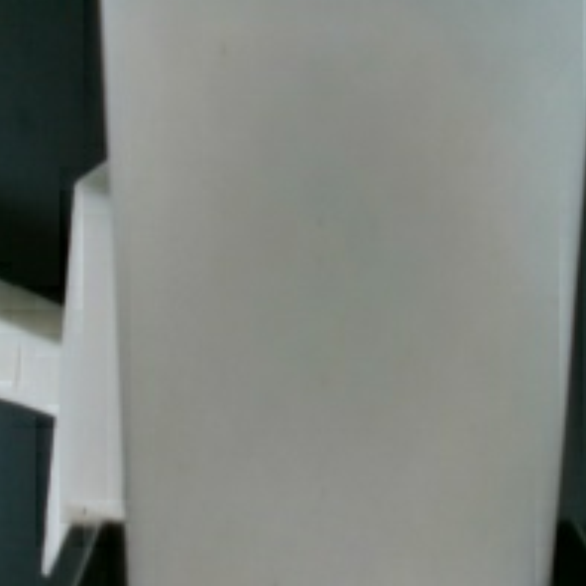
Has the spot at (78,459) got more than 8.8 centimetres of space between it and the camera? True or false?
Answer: true
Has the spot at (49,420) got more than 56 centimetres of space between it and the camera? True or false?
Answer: false
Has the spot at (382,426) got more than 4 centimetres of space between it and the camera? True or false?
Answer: true
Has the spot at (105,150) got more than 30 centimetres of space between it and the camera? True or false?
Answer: false
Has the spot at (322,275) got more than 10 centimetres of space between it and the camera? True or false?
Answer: false
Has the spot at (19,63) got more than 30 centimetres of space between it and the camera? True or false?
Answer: false
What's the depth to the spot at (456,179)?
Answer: 6.3 centimetres
